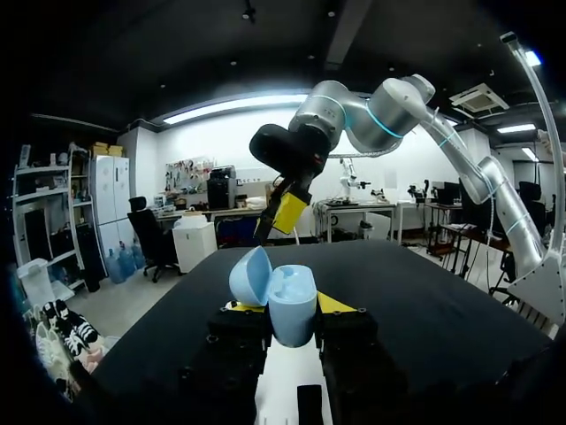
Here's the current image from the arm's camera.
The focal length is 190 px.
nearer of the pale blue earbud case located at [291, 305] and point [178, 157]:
The pale blue earbud case located at [291, 305].
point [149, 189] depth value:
2.79 m.
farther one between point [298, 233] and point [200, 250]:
Point [298, 233].
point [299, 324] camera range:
0.09 m.
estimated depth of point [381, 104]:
0.26 m.
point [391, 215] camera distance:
2.38 m.
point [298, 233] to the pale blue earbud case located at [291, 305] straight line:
3.18 m.
